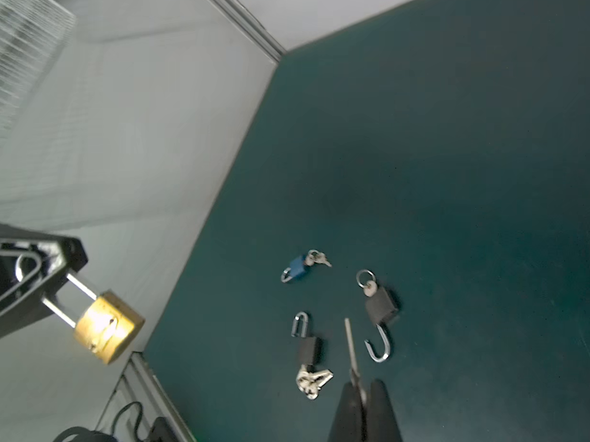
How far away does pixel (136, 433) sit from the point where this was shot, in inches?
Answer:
Approx. 24.3 in
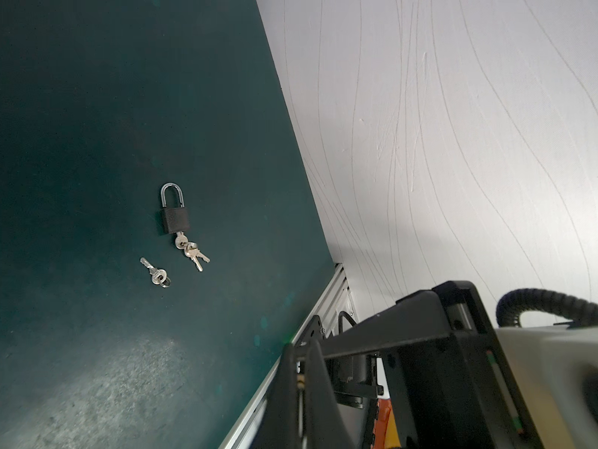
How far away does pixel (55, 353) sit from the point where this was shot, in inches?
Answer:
Approx. 8.2 in
